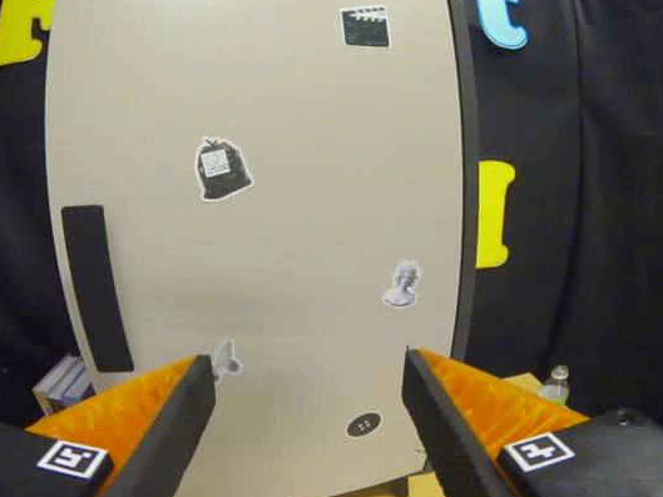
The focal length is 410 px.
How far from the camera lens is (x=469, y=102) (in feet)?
1.146

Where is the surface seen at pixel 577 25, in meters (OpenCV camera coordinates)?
(0.744, -0.704, 0.872)

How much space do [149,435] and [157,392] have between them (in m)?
0.026

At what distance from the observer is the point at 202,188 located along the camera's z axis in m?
0.285

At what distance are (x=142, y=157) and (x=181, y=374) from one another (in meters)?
0.198

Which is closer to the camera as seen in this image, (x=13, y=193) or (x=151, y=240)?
(x=151, y=240)

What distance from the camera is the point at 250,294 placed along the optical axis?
31.9 centimetres

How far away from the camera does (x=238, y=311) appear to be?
1.045ft

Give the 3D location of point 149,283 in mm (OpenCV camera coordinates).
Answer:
(-134, 34, 286)

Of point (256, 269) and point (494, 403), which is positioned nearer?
point (494, 403)

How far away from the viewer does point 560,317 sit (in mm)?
1105

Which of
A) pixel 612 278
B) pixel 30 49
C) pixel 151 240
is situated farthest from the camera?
pixel 612 278

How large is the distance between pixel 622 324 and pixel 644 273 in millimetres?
175

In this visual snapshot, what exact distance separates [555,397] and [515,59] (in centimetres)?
89.8

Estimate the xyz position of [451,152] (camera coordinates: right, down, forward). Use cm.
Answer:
(11.1, -9.8, 35.4)

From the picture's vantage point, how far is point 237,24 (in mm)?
261

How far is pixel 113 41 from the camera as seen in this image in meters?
0.230

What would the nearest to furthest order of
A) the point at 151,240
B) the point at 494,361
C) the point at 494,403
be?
the point at 494,403 → the point at 151,240 → the point at 494,361

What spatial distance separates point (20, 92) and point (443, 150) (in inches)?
33.43

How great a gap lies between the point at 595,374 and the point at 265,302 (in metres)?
1.117

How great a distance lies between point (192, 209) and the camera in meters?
0.286

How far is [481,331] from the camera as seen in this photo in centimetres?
107.5

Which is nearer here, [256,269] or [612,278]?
[256,269]
